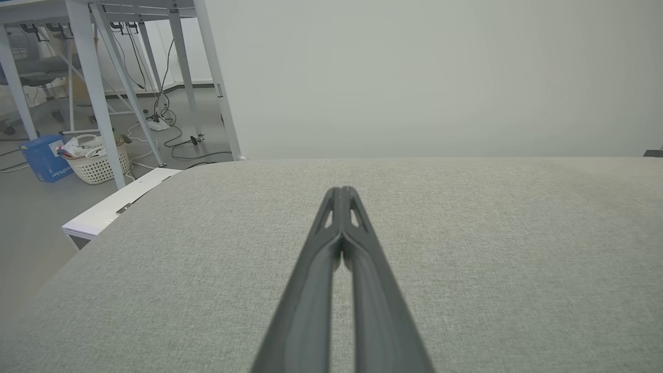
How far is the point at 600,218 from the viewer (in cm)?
29.1

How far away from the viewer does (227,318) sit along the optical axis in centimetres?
21.9

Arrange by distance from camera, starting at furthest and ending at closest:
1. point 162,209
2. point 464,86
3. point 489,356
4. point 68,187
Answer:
1. point 68,187
2. point 464,86
3. point 162,209
4. point 489,356

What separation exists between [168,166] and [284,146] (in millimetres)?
924

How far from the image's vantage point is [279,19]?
22.27 inches

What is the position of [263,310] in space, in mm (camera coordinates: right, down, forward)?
(-60, 119, 223)

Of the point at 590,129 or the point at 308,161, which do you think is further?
the point at 590,129

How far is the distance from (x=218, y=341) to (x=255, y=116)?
593 millimetres

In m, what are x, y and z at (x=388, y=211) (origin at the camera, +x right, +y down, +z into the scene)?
(0.073, 0.043, 0.321)

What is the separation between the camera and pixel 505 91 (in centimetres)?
58.5

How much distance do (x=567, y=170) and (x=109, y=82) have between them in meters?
3.357

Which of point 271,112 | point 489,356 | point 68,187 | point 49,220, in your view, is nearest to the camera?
point 489,356

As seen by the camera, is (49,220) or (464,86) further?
(49,220)

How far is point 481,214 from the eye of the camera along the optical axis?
0.308 meters

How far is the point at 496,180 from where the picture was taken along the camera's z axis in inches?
14.82

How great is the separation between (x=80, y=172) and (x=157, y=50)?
185.7 centimetres

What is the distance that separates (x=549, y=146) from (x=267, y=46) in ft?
2.502

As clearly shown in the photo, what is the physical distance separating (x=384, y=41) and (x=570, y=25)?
388mm

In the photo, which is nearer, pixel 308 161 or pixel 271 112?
pixel 308 161

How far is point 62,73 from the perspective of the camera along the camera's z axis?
1789 mm

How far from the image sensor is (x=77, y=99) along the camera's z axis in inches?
80.17

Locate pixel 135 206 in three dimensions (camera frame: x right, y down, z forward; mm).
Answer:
(-315, 47, 399)

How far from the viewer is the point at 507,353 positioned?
18.3 centimetres
